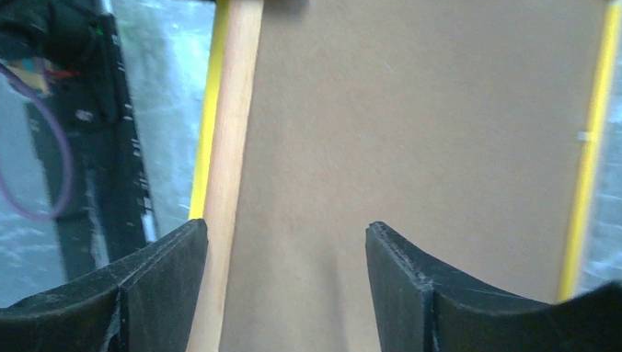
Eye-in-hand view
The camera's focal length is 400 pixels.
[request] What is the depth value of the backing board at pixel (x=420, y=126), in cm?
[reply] 22.3 cm
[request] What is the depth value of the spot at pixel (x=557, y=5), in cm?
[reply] 29.0 cm
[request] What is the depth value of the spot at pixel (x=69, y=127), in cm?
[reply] 42.9 cm
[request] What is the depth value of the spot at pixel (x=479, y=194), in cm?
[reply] 25.7 cm
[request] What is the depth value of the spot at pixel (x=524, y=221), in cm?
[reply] 28.9 cm
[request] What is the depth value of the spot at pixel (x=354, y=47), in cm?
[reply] 19.6 cm
